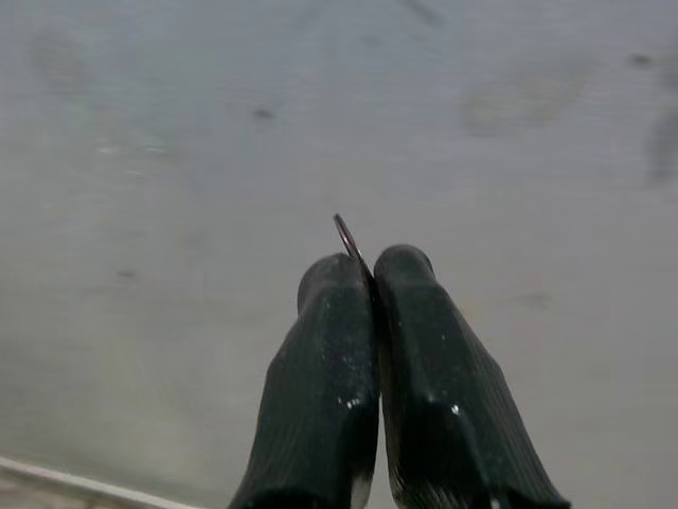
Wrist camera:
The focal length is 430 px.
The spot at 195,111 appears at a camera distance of 33 cm.
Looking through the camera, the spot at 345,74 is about 29 cm away.
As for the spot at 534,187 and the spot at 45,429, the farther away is the spot at 45,429.
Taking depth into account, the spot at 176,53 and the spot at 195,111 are 4 cm apart.
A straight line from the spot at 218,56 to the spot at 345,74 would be 9 cm long.
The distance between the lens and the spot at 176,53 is 31 cm.
